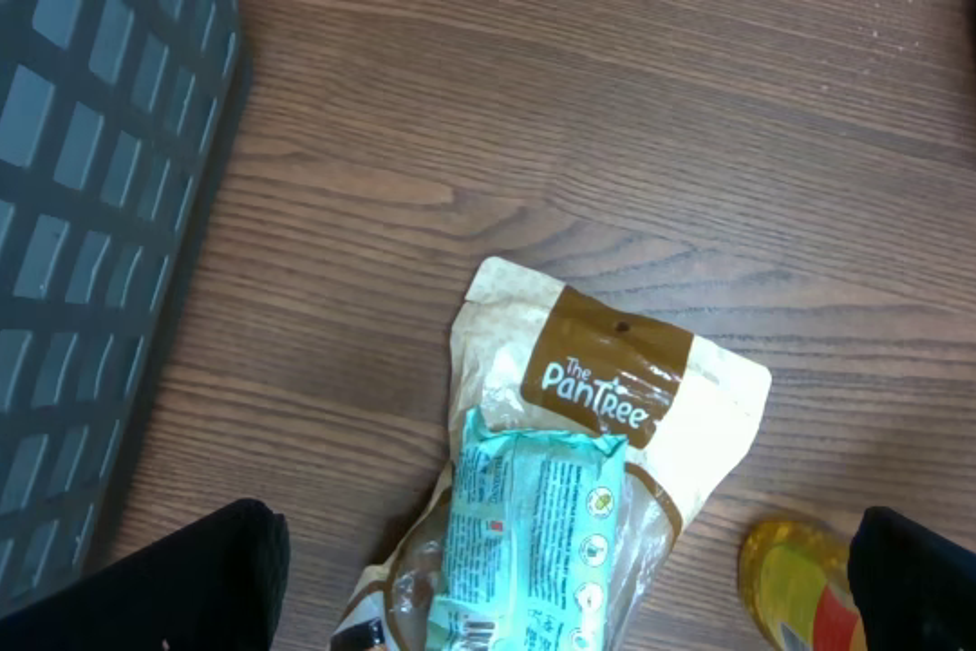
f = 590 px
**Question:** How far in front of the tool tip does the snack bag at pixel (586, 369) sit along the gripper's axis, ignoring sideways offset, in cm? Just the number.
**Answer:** 16.3

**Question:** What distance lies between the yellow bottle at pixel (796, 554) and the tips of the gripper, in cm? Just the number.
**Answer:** 21.7

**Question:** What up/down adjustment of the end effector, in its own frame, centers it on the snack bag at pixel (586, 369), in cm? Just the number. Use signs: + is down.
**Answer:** 6.4

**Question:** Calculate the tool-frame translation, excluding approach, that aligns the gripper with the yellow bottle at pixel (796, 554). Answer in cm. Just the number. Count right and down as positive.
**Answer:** (10.9, 14.0)

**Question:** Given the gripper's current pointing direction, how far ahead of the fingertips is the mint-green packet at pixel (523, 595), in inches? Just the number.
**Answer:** 4.0

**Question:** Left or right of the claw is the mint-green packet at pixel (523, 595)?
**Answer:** left

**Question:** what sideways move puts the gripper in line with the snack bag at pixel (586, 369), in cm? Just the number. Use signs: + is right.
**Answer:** 1.3

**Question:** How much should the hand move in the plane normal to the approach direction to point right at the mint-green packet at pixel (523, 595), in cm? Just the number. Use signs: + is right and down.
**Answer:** (-1.5, 14.0)

